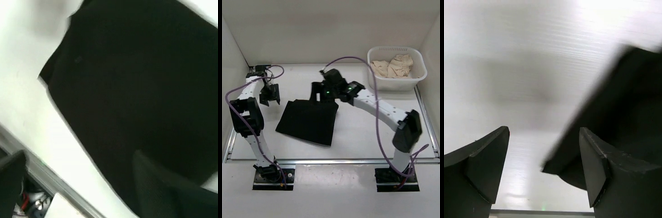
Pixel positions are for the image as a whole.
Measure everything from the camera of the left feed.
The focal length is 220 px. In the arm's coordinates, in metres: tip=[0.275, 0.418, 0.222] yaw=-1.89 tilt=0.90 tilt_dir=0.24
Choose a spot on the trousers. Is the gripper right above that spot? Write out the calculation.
Trousers: at (152, 92)
Where the gripper would land: (163, 124)
Offset right in the image ≈ -0.018 m
Offset up in the image ≈ 0.044 m
Image right, in the arm's axes = (cos(yaw), sin(yaw)) = (cos(-1.89), sin(-1.89)) = (-0.314, -0.949)
Image up, in the arm's axes = (-sin(yaw), cos(yaw)) = (0.949, -0.314)
Move = offset right · image right + offset up · image up = -0.018 · (-0.314, -0.949) + 0.044 · (0.949, -0.314) = (0.047, 0.003) m
Goal = tip + move = (0.275, 0.418) + (0.047, 0.003) = (0.322, 0.421) m
Length of the move = √(0.047² + 0.003²) = 0.047 m
Lined up (within 0.02 m)? 0.047 ≥ 0.02, so no
